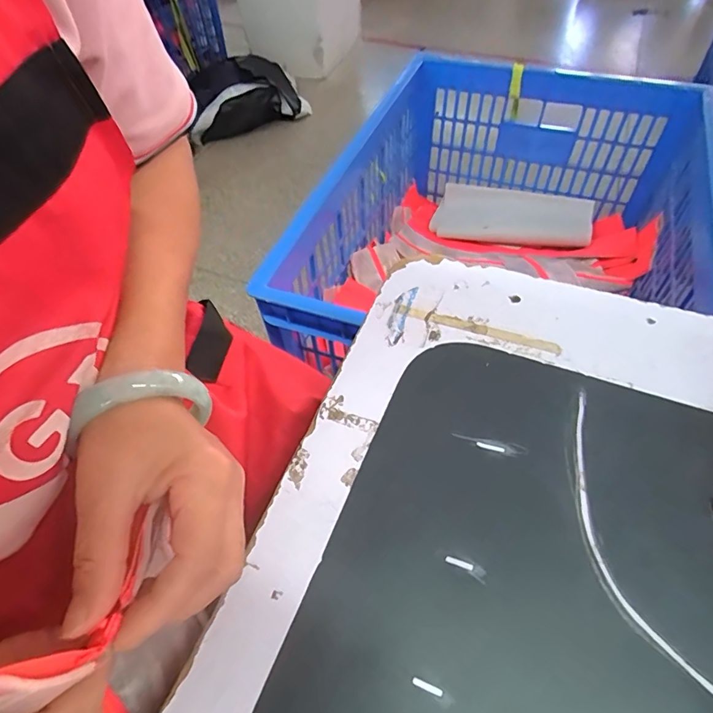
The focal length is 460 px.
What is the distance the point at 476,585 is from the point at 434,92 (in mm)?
1085

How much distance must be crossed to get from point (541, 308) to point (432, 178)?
0.910 metres

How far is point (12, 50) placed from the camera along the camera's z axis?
0.166m

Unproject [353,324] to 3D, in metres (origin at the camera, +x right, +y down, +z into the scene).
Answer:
(-0.004, -0.042, 0.598)

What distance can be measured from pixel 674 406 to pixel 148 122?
39.3cm

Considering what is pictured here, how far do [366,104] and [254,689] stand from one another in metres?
2.267

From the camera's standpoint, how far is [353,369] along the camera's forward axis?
35.2cm

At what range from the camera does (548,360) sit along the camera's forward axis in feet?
1.149

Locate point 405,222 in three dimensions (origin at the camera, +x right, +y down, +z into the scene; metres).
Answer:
(0.123, -0.338, 1.159)

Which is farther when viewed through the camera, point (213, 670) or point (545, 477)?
point (545, 477)

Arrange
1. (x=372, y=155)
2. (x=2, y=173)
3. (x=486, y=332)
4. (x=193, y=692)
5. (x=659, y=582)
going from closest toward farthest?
1. (x=2, y=173)
2. (x=193, y=692)
3. (x=659, y=582)
4. (x=486, y=332)
5. (x=372, y=155)

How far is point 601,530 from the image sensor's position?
27.9 cm

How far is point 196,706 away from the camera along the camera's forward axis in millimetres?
234

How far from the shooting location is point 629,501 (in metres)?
0.289

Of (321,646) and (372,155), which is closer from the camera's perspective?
(321,646)

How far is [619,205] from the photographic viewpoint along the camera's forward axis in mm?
1070

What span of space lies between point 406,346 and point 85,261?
0.228 metres

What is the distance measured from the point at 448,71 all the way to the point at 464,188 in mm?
260

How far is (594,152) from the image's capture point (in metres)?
1.021

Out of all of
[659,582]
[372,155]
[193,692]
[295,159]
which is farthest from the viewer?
[295,159]

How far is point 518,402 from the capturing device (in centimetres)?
32.5

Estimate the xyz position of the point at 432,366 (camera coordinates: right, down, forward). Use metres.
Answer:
(0.058, 0.008, 0.348)

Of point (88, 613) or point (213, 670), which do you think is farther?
point (213, 670)
